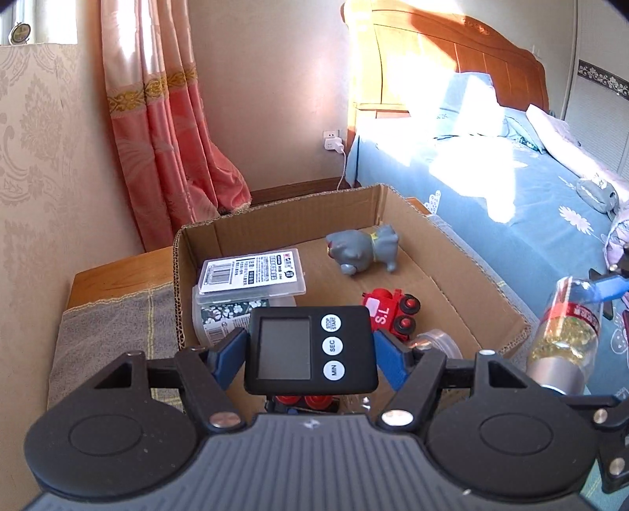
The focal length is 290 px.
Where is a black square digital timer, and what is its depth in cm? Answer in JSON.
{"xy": [300, 350], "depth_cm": 13.9}
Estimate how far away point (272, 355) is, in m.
0.137
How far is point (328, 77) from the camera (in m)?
1.183
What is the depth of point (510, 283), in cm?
63.2
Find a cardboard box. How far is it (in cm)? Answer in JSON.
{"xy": [462, 302], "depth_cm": 26.1}
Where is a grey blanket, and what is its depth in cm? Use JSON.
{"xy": [97, 332], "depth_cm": 26.0}
